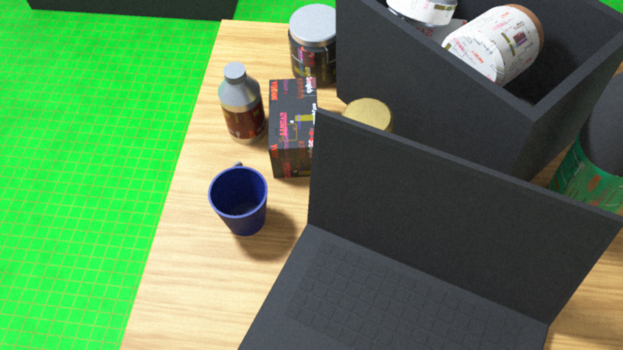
the depth at pixel (x=446, y=288)? [m] A rough figure will do. Reply in plain English. It's 0.71 metres away.
Quick one: depth of the jar @ (x=498, y=42)? [m] A rough figure will do. Reply in plain English. 0.64 metres from the camera.
Next, the distance between the laptop @ (x=424, y=251) and the jar @ (x=498, y=42). [m] A rough figure will do. Reply in plain English. approx 0.26 metres
Give me the range from the camera to the box @ (x=291, y=126). [m] A rough figure will do. Reply in plain English. Its depth is about 0.77 metres.
What distance separates the laptop @ (x=424, y=251) from the camera? [m] A rough figure will do. Reply in plain English. The depth is 0.69 metres.
Which one is less deep in the scene, pixel (x=610, y=319) or pixel (x=131, y=257)? Reply in plain English. That's pixel (x=610, y=319).
What distance is pixel (x=584, y=291) from the camera at? [m] A rough figure will do. Reply in plain English. 0.71 metres or so.
If I drew a straight line from pixel (x=329, y=167) to the box @ (x=291, y=126), how long would it be? [m] A rough figure will do. Reply in plain English. ~0.13 metres
